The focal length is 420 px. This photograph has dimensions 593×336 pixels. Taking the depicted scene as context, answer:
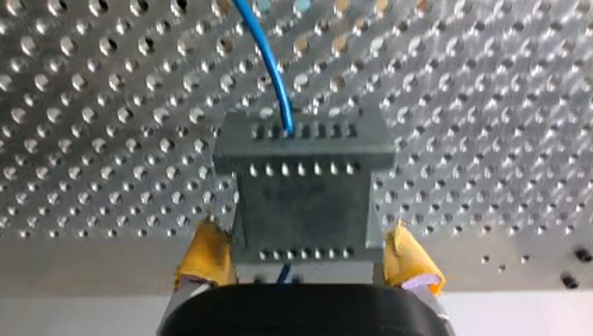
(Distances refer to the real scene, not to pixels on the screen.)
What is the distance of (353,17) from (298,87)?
0.151ft

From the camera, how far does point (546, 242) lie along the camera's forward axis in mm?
307

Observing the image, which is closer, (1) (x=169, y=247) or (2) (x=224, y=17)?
(2) (x=224, y=17)

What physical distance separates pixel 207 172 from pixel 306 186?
0.168 meters

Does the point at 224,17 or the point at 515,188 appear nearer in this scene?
the point at 224,17

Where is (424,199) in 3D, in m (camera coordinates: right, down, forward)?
(0.085, 0.013, 0.282)

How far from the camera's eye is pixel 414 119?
0.247 m

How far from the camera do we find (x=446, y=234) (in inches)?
11.82

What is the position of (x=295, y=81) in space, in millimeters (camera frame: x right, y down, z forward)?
(-1, -54, 232)

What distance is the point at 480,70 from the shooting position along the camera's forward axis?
0.231m

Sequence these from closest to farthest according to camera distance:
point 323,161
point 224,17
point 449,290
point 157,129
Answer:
1. point 323,161
2. point 224,17
3. point 157,129
4. point 449,290

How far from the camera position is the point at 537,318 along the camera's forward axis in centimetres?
35.9

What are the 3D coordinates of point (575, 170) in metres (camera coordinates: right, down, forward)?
(0.177, -0.006, 0.269)

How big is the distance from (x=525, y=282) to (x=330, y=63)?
0.238m

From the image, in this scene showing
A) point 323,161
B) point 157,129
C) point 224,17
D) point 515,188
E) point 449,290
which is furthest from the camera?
point 449,290

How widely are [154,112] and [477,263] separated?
25.2 cm

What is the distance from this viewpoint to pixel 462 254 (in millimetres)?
312

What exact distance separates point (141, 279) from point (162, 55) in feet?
0.588

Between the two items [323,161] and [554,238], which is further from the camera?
[554,238]

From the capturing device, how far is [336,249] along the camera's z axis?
4.74 inches

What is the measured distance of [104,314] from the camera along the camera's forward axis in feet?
1.136

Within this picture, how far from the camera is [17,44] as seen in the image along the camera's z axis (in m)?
0.218

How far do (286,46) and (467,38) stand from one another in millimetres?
95
